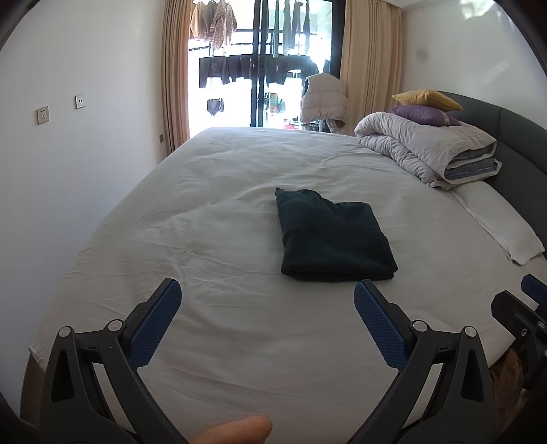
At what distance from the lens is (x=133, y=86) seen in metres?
1.426

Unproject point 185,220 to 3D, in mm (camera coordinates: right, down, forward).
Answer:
(-205, -3, 516)

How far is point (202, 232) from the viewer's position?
1.585ft

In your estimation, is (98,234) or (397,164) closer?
(98,234)

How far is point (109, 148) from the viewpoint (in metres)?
1.327

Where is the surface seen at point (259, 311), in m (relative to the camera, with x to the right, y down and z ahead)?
(-0.012, 0.147, 0.329)

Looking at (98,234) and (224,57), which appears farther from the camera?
(224,57)

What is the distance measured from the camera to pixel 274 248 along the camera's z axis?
0.455m

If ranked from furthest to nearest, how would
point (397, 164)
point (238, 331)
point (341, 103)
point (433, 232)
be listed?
point (341, 103), point (397, 164), point (433, 232), point (238, 331)

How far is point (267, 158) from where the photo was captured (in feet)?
3.102

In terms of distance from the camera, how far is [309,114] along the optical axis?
2.206 m

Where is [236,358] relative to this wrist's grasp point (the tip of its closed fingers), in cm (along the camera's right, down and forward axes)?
(-4.3, 16.1, 12.8)

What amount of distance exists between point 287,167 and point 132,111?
1721mm

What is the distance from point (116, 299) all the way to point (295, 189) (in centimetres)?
60.0

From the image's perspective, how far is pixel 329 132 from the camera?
95.10 inches

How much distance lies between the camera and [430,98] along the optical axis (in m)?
0.903

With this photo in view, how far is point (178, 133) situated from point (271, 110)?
4.807 ft

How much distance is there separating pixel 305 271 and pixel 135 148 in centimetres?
209.4

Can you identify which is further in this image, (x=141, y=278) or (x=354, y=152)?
(x=354, y=152)

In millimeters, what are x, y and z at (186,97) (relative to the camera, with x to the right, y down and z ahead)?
(-979, -1510, 2162)

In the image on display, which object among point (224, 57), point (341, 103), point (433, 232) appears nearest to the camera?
point (433, 232)

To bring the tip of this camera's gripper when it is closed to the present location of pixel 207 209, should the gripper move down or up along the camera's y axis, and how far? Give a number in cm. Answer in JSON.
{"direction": "up", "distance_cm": 6.7}

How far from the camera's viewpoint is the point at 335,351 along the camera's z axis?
26.9cm

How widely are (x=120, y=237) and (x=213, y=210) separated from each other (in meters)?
0.261

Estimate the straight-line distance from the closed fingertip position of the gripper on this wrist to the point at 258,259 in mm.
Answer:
299

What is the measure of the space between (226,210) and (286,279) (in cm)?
26.6

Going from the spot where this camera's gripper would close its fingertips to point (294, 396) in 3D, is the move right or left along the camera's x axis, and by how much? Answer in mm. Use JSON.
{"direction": "right", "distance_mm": 37}
